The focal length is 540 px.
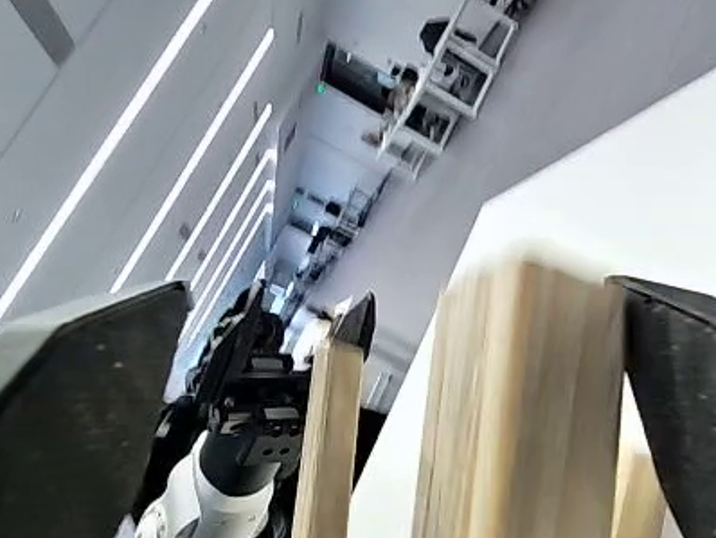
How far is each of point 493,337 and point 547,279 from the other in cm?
1.2

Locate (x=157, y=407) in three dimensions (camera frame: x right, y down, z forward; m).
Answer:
(-0.030, 0.021, 0.084)

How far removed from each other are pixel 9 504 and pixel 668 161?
19.88 inches

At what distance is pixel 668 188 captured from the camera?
433 millimetres

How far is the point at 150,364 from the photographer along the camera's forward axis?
0.275 feet

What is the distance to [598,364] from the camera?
0.270 feet

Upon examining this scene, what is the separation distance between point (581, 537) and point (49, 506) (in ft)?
0.226

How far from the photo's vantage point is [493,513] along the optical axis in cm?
7.8

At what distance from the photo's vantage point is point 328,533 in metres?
0.213

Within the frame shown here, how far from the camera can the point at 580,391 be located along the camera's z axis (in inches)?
3.19

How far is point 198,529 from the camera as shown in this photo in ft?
1.266

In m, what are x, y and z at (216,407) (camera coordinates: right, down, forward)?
(-0.088, 0.087, 0.346)

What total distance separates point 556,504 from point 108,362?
0.214 ft

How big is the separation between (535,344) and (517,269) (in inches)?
0.47

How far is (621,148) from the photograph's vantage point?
0.538 meters

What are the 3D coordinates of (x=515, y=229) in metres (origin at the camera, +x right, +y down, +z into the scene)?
(0.205, -0.051, 0.701)

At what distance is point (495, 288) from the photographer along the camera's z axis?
3.37 inches

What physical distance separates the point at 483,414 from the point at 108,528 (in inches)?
2.10
